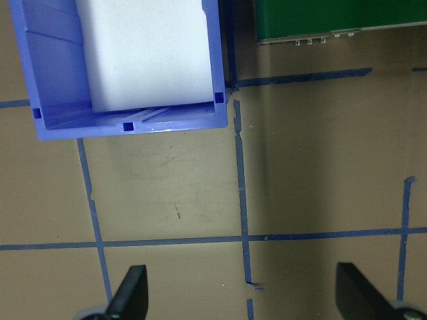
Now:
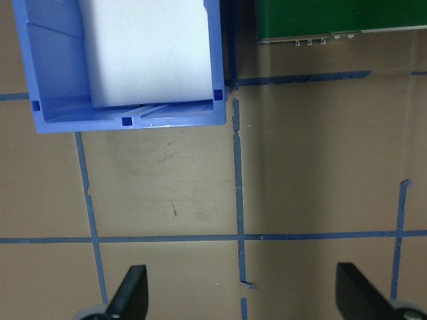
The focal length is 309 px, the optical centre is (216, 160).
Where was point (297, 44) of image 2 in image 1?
[297, 44]
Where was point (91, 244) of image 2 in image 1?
[96, 249]
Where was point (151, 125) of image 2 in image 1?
[152, 130]
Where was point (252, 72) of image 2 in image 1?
[252, 73]
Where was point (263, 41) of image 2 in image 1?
[262, 41]
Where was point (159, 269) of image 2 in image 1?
[164, 272]
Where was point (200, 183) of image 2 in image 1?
[203, 185]
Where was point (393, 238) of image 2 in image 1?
[399, 235]
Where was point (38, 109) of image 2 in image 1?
[39, 116]
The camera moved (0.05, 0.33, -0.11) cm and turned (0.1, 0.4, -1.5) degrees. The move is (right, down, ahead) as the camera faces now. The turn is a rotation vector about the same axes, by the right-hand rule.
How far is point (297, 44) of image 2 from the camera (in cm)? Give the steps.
Same point in image 1: (297, 44)
Lens distortion: small
With the camera's turn undone = (297, 44) rotated by (-0.1, -0.4, 1.5) degrees = (298, 47)
Disparity in y = 47 − 44 = 3 px, too small to triangulate
Depth ≈ 36.8 cm
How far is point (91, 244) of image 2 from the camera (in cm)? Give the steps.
Same point in image 1: (96, 249)
Lens distortion: small
With the camera's turn undone = (96, 249) rotated by (-0.1, -0.4, 1.5) degrees = (91, 247)
Disparity in y = 247 − 244 = 3 px, too small to triangulate
Depth ≈ 47.7 cm
